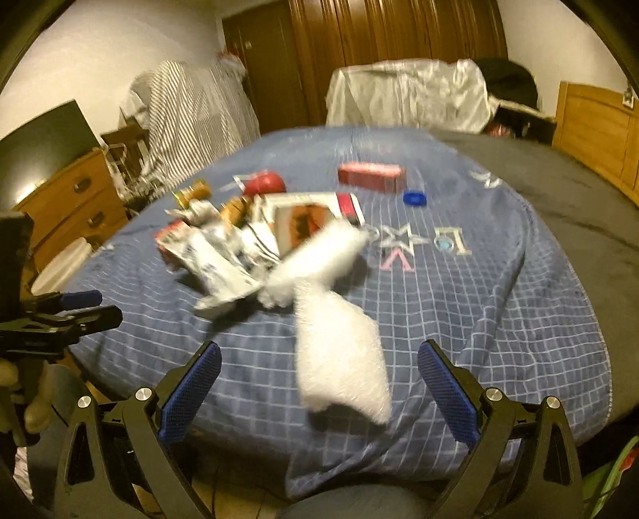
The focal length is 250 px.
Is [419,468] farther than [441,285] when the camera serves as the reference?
No

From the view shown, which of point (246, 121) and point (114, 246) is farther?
point (246, 121)

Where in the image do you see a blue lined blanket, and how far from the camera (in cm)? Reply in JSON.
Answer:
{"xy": [499, 319], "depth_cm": 17.2}

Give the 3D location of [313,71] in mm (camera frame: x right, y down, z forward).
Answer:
(-43, -1655, 1498)

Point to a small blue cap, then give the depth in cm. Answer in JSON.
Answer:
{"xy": [415, 199], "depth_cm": 34.0}

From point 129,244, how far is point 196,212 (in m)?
0.163

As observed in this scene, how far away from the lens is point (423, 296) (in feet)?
0.670

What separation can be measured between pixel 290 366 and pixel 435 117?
5.186ft

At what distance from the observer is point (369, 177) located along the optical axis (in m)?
0.402

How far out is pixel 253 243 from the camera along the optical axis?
0.861ft

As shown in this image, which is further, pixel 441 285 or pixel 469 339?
pixel 441 285

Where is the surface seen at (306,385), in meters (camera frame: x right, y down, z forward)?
(-0.007, 0.065, 0.135)

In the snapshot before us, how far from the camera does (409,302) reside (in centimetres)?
20.3

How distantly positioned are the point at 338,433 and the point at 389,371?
5.7 centimetres

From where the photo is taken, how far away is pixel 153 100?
3.239ft

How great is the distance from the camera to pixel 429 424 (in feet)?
0.413

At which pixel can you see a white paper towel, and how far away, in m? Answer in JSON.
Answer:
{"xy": [340, 359], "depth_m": 0.145}

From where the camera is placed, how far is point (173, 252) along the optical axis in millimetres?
252

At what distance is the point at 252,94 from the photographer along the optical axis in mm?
2047

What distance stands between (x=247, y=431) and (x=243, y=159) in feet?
2.629
